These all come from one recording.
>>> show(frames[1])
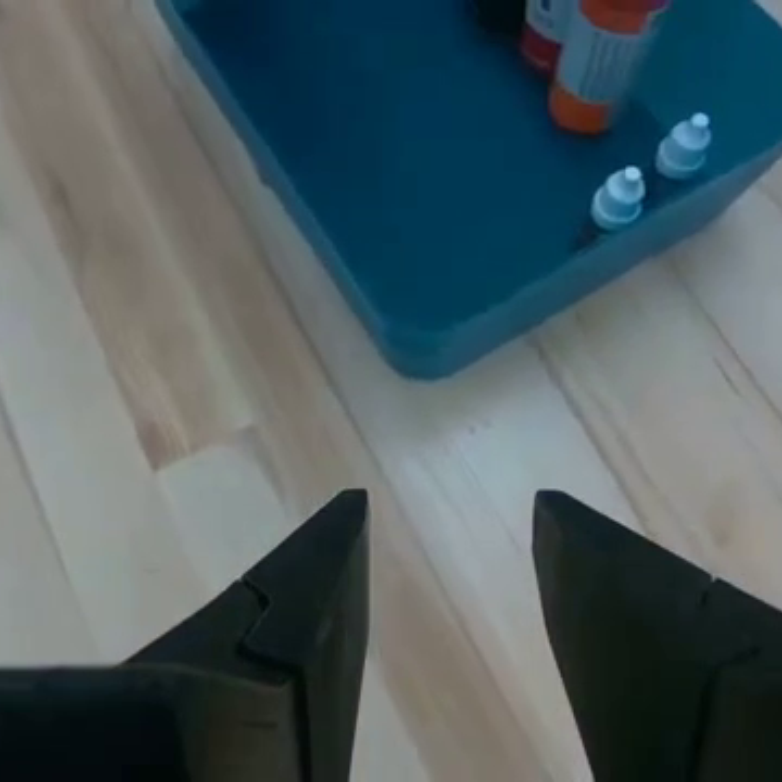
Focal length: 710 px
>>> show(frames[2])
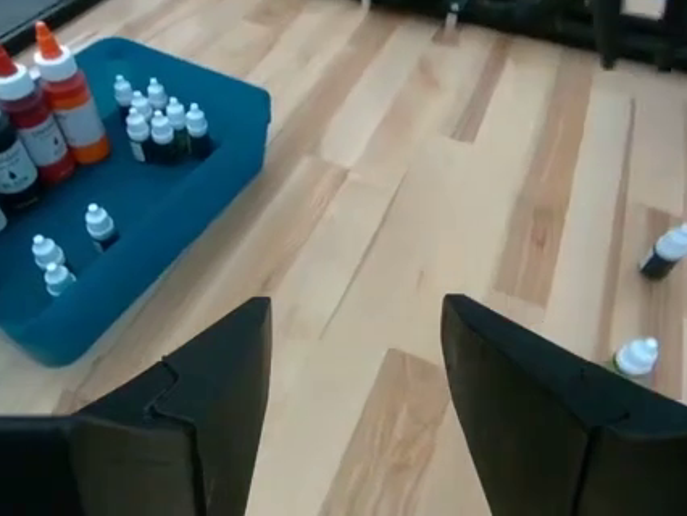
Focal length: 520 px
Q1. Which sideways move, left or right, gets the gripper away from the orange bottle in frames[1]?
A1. left

